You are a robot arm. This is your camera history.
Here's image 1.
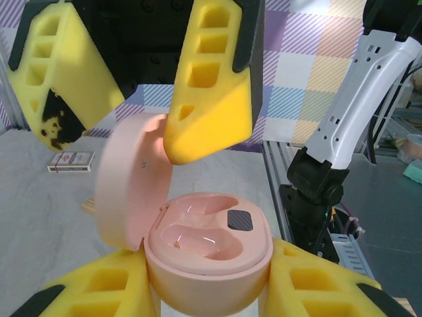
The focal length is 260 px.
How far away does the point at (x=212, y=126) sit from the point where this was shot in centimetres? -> 8.7 centimeters
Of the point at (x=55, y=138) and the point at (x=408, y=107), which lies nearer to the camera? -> the point at (x=55, y=138)
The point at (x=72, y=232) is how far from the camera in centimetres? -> 44.4 centimeters
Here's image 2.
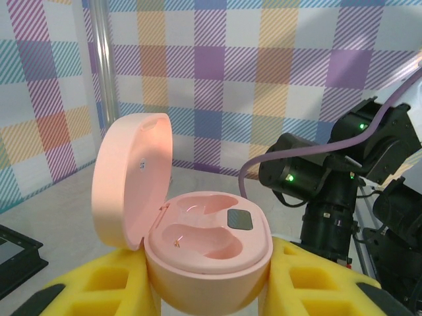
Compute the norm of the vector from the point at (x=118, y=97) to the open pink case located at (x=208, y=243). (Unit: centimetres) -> 86.2 centimeters
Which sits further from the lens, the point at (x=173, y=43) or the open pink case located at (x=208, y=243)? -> the point at (x=173, y=43)
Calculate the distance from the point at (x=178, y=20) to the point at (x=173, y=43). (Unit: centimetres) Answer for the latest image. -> 5.9 centimeters
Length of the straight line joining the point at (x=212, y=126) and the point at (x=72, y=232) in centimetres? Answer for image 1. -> 44.8 centimeters
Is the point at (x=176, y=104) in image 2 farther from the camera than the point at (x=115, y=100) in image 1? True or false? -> true
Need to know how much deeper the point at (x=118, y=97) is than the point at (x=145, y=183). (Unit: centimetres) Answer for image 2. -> 76.4 centimeters
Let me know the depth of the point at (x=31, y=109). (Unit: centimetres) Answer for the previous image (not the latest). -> 10.1 centimeters
